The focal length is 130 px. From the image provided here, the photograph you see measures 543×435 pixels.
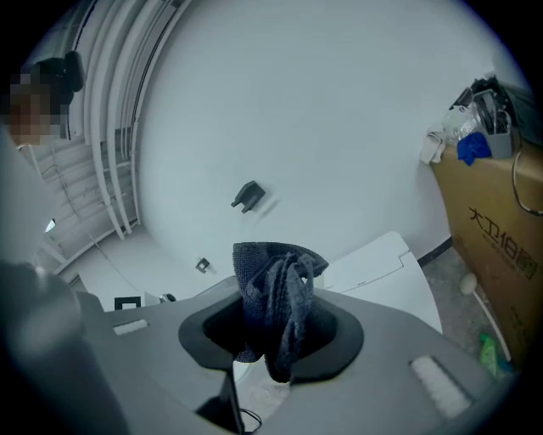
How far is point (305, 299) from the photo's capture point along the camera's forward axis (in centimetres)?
7.3

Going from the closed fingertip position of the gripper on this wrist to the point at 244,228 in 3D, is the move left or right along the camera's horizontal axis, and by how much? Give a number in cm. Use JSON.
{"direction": "left", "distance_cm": 18.5}

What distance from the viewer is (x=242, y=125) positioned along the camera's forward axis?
0.561 meters

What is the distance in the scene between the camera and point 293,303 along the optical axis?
71mm

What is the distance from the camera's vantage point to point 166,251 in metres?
1.852

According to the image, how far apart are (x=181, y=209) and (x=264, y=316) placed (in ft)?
4.360

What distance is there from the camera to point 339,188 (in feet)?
1.806

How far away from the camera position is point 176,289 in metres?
1.687

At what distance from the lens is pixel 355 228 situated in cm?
60.5

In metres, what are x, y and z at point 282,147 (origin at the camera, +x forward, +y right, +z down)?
(0.556, 0.048, -0.352)

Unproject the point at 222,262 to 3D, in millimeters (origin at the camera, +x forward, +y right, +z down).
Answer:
(1220, -502, 422)

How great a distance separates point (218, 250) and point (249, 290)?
1.188 m

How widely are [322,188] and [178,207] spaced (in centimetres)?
126.2

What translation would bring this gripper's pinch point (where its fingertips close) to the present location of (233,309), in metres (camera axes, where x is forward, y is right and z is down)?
(-0.034, -0.018, 0.005)

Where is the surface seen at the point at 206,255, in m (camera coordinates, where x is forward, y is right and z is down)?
(1.273, -0.708, 0.366)

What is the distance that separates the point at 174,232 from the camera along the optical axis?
135.6cm

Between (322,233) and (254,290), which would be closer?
(254,290)

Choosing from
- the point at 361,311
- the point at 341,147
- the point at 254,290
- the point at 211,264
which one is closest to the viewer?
the point at 361,311

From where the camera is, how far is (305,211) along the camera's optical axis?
672 mm

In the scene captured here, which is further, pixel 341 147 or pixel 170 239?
pixel 170 239

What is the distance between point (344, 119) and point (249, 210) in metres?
0.690

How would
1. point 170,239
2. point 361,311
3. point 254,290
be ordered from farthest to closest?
point 170,239, point 254,290, point 361,311

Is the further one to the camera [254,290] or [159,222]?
[159,222]

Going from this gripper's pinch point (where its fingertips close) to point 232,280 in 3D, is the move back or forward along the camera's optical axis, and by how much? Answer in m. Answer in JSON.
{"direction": "forward", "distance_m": 0.062}

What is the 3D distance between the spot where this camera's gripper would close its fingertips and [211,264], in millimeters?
1466

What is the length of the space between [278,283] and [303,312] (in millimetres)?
24
